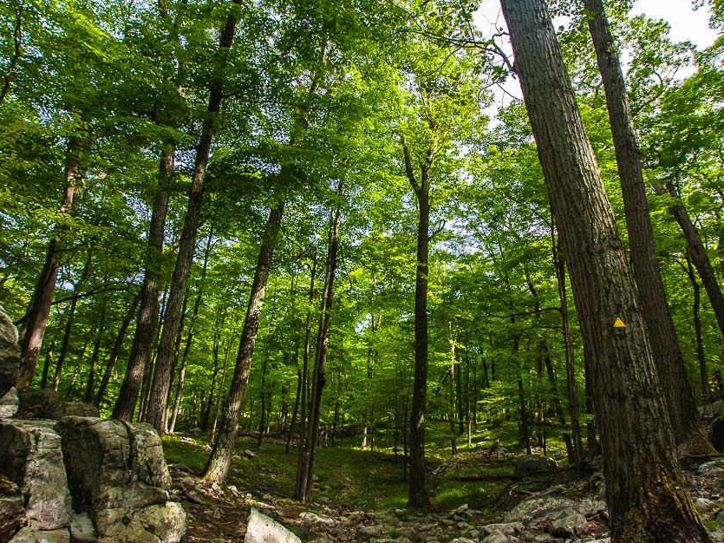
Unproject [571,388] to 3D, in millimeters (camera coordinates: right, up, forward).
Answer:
(5432, -3018, 9969)

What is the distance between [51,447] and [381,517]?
747 cm

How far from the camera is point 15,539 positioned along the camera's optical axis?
364 cm

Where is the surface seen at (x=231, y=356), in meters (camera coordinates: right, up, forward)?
(-8.79, -5.81, 26.61)

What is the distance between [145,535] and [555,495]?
7.76m

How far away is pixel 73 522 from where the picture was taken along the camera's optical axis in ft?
14.3

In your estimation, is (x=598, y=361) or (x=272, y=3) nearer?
(x=598, y=361)

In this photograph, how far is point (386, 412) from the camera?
713 inches

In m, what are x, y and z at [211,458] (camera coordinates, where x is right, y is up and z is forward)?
(-3.59, -4.47, 9.34)

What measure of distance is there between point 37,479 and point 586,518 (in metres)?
6.96

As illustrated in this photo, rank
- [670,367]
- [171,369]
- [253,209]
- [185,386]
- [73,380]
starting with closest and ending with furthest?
1. [670,367]
2. [171,369]
3. [253,209]
4. [73,380]
5. [185,386]

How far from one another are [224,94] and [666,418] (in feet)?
31.5

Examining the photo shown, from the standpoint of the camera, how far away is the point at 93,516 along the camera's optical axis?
448 centimetres

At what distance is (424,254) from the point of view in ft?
40.6

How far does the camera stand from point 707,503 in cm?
471

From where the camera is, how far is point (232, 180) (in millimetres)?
9196

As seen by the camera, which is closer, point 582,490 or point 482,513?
point 582,490

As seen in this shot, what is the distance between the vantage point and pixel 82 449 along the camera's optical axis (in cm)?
483

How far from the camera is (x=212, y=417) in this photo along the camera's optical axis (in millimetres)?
30913

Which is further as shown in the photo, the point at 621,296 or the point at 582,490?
the point at 582,490

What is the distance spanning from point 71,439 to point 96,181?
8.02m

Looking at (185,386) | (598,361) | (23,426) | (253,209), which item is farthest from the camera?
(185,386)

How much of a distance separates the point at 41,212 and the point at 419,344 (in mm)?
9255
